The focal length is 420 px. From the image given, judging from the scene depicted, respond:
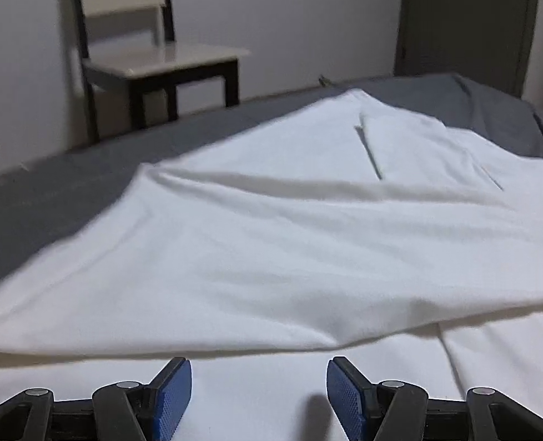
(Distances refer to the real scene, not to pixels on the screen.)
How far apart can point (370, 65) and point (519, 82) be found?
92.8cm

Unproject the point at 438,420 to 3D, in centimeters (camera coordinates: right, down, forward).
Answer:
(4.0, 4.6, 8.4)

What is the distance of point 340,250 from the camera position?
24.8 centimetres

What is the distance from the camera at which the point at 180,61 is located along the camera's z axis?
1.076m

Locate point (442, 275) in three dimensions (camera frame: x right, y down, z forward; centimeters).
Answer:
(10.2, 3.0, 23.1)

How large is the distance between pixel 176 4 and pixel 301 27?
0.718 metres

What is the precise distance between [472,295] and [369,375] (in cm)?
8.5

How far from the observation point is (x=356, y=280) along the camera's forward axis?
0.225 m

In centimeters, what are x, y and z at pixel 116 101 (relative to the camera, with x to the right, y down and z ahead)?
(-55.1, -44.2, 139.4)

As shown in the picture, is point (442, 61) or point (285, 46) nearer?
point (285, 46)

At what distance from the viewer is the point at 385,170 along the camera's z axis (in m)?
0.337

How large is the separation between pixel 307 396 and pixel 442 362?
2.73 inches

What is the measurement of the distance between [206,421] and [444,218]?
8.53 inches

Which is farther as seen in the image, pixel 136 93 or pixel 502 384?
pixel 136 93

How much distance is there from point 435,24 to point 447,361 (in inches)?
105.17

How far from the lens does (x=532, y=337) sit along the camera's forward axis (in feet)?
0.621

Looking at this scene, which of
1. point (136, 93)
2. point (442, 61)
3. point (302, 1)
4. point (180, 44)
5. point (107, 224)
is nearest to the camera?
point (107, 224)

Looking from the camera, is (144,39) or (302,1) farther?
(302,1)

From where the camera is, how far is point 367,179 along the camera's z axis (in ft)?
1.064

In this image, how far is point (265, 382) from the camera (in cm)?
16.8

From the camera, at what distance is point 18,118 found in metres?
1.209

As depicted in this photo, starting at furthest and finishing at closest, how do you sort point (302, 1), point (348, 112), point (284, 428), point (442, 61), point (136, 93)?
1. point (442, 61)
2. point (302, 1)
3. point (136, 93)
4. point (348, 112)
5. point (284, 428)

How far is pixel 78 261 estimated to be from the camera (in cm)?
22.1
